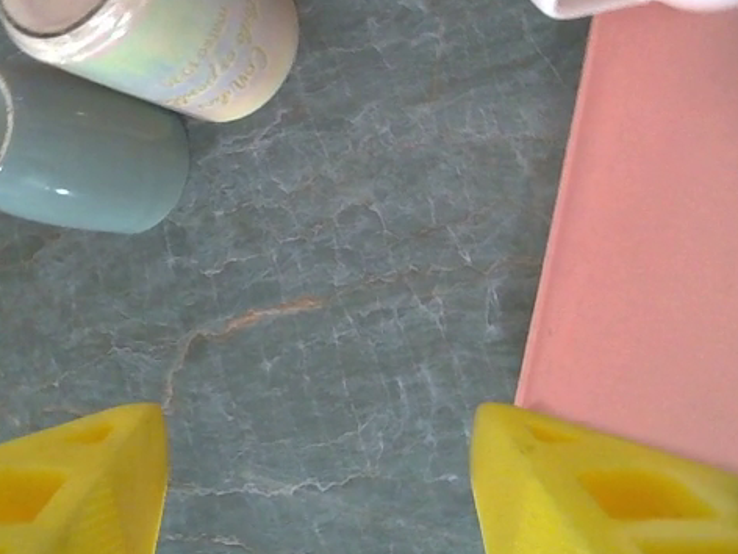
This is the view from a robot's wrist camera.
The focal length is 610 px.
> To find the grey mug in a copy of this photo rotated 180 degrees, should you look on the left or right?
Right
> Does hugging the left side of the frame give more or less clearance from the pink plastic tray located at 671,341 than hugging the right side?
More
